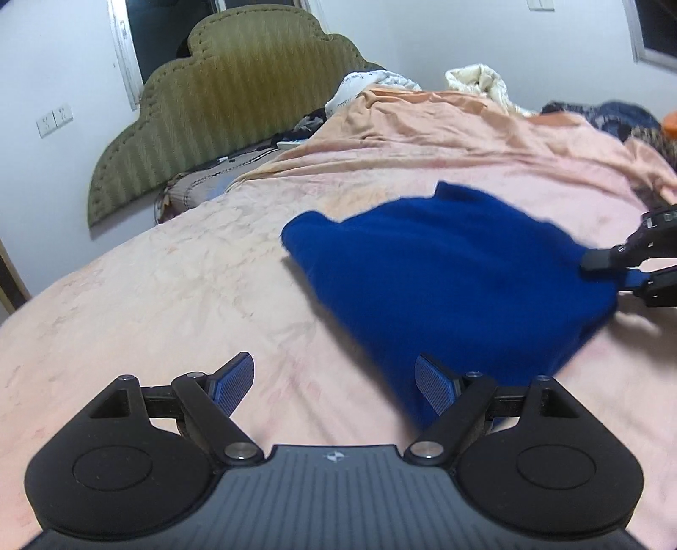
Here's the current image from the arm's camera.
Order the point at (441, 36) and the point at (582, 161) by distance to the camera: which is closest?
point at (582, 161)

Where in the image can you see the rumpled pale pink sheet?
(177, 270)

